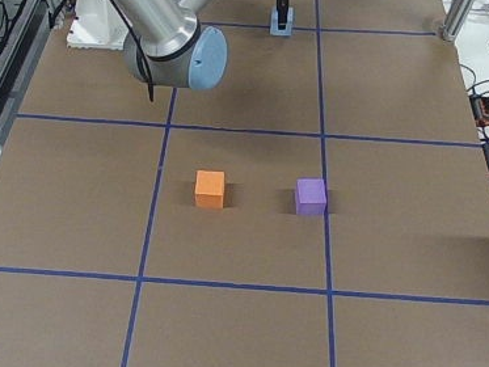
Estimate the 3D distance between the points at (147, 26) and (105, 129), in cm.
48.9
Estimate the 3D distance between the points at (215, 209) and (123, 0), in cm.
52.8
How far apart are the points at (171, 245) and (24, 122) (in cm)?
52.5
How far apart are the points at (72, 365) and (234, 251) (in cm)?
38.5
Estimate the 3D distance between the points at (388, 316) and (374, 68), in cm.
69.1
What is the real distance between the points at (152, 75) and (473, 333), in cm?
80.9
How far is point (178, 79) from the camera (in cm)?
89.9
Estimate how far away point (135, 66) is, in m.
0.937
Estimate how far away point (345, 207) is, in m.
1.117
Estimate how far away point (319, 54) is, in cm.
139.8
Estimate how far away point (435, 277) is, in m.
1.024
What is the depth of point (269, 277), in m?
1.021
